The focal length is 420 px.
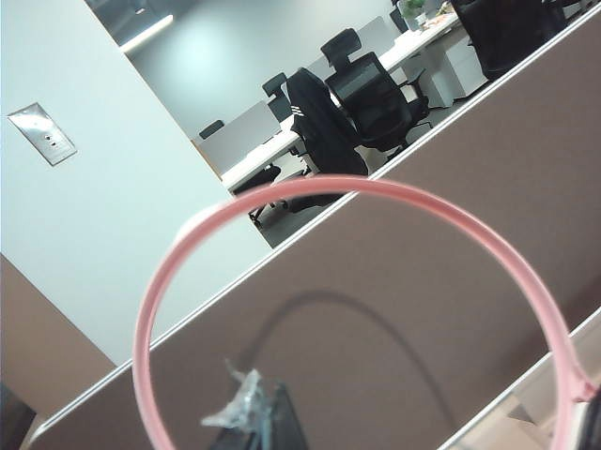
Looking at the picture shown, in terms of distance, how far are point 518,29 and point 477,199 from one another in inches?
109.86

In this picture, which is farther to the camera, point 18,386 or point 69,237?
point 18,386

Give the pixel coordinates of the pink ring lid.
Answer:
(451,208)

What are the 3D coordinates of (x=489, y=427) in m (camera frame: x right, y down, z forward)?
(0.220, 0.246, 0.520)

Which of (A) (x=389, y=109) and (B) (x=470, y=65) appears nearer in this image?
(A) (x=389, y=109)

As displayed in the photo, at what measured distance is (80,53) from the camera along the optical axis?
1.710m

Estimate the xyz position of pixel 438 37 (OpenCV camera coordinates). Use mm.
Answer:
(1114, -1622, 3685)

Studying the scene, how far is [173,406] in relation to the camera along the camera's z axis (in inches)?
15.97

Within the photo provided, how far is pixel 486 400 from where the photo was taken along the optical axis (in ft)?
1.698

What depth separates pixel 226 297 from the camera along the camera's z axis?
1.314ft

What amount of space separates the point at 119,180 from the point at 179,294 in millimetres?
518

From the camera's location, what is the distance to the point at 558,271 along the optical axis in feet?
1.659

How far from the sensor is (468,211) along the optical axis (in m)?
0.453

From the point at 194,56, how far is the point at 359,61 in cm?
299.9

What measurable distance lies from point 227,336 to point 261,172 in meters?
3.908

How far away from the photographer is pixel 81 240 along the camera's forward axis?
1.544 meters

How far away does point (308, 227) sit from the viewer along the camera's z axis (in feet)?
1.357

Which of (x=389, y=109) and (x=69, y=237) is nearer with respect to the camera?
(x=69, y=237)
